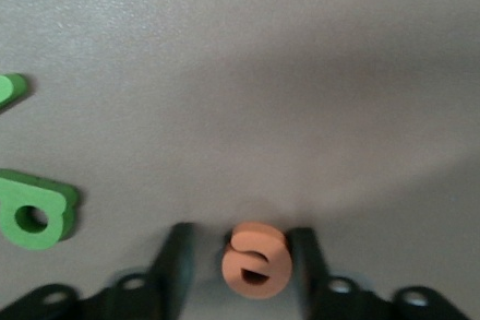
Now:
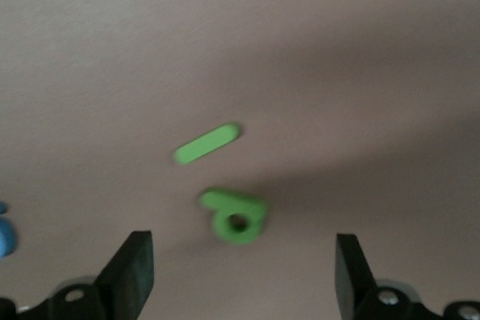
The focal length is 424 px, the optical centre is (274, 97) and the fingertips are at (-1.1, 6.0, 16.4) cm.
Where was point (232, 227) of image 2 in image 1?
[23, 224]
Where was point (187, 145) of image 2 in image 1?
out of view
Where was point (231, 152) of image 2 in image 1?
[18, 118]
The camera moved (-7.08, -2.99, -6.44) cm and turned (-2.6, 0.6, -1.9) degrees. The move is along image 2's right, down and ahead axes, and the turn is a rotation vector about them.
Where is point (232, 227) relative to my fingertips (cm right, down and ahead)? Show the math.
Same point in image 1: (23, 224)
Lens distortion: small
With the camera's turn undone = (23, 224) rotated by (2.6, -0.6, 1.9) degrees = (16, 196)
Parallax in x = 16 - 232 = -216 px
Pixels from centre = 16 - 274 = -258 px
Depth = (focal length * move right - pixels from centre * move ahead) / parallax = (424 * (-7.08) - (-258) * (-6.44)) / (-216) = (-3001.92 - 1661.52) / (-216) = -4663.44 / (-216) = 21.6 cm
Right of the camera = (x - centre x) * depth / focal length = (232 - 274) * 21.6 / 424 = -2.1 cm
Down from the camera = (y - centre y) * depth / focal length = (227 - 97) * 21.6 / 424 = 6.6 cm
From the fingertips = (right, down, depth) - fingertips = (-2.1, 6.6, 21.6) - (-1.1, 6.0, 16.4) = (-1.0, 0.6, 5.2) cm
Would the fingertips close on that exact spot? no
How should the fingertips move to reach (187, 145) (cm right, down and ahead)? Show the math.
Same point in image 1: out of view, so can't triangulate
Depth: about 20.5 cm
Right of the camera = (x - centre x) * depth / focal length = (187 - 274) * 20.5 / 424 = -4.2 cm
Down from the camera = (y - centre y) * depth / focal length = (145 - 97) * 20.5 / 424 = 2.3 cm
From the fingertips = (right, down, depth) - fingertips = (-4.2, 2.3, 20.5) - (-1.1, 6.0, 16.4) = (-3.1, -3.7, 4.1) cm
Would the fingertips close on that exact spot? no
